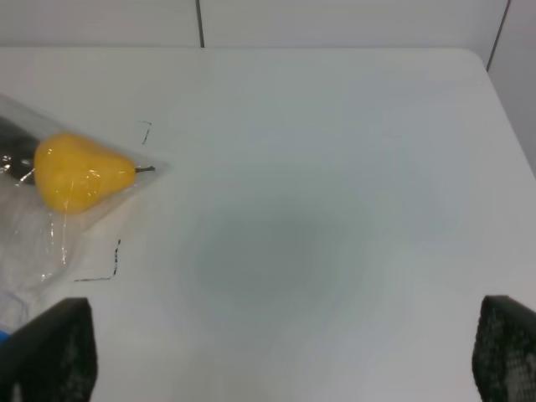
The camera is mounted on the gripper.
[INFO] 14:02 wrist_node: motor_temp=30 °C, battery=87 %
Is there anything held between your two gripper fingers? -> No, nothing is held between them.
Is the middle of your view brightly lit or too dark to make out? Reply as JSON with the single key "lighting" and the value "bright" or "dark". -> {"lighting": "bright"}
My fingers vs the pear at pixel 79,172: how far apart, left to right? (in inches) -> Left 6.8 inches
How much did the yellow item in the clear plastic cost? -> Can't tell from the photo.
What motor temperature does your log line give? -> 30 °C
